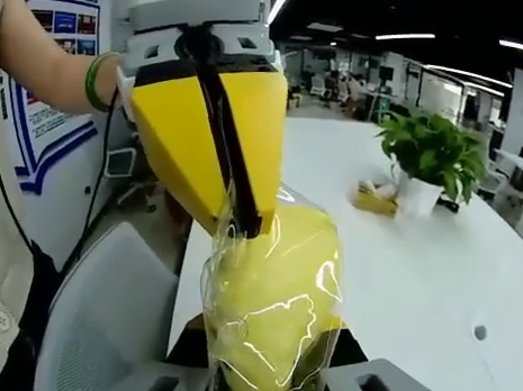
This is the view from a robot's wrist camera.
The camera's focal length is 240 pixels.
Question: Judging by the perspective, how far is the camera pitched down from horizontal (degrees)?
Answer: 31

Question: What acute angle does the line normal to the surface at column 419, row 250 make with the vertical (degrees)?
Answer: 0

